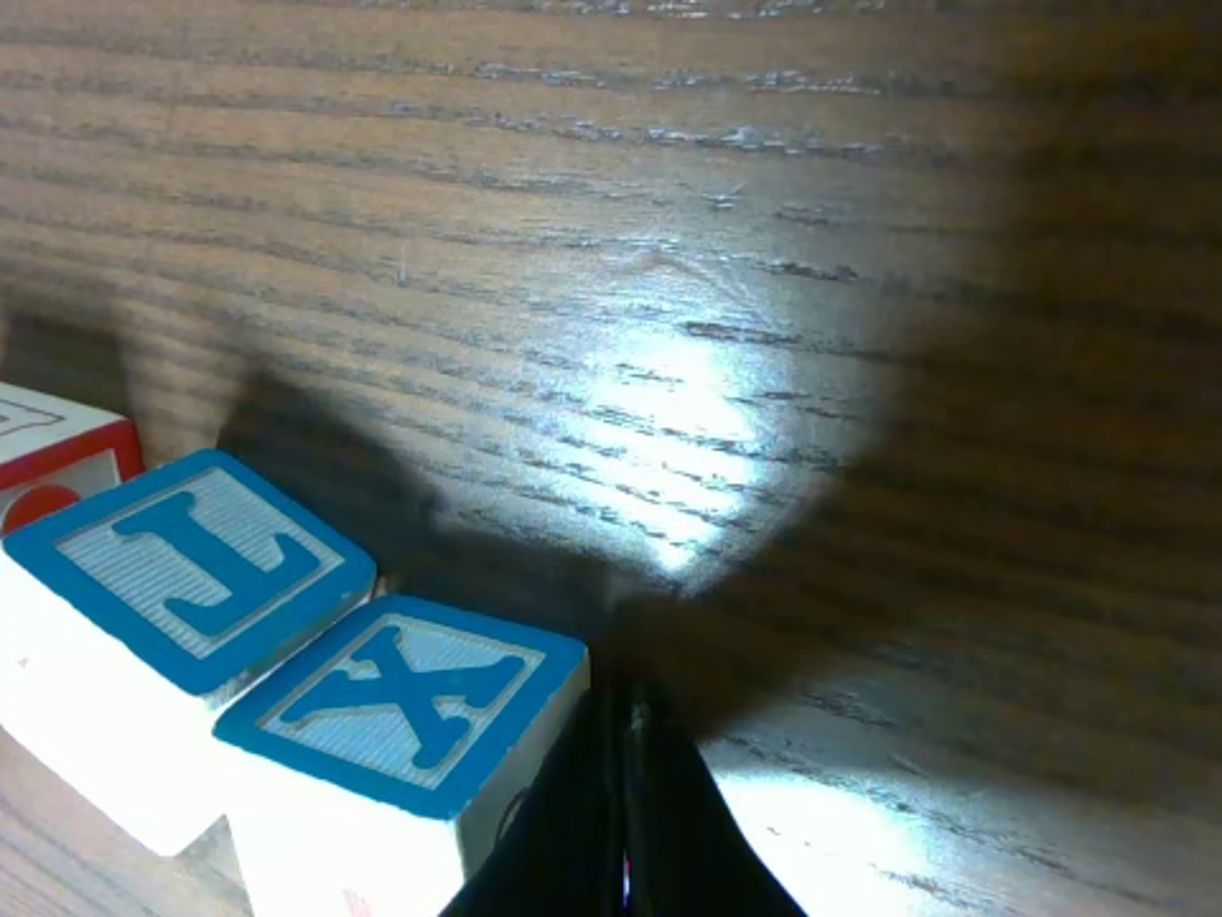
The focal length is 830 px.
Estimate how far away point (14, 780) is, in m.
0.18
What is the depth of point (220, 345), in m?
0.10
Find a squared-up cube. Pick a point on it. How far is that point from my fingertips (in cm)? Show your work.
Where the fingertips would meet: at (611, 758), depth: about 9.5 cm
Squared-up cube: at (176, 582), depth: about 9.0 cm
Forward = object depth - fingertip depth = 9.0 - 9.5 = -0.5 cm
Right of the fingertips: about -4.8 cm
Down from the fingertips: about -2.1 cm
Distance = sqrt(forward^2 + right^2 + down^2) = sqrt((-0.5)^2 + (-4.8)^2 + (-2.1)^2) = 5.3 cm
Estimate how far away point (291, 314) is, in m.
0.10
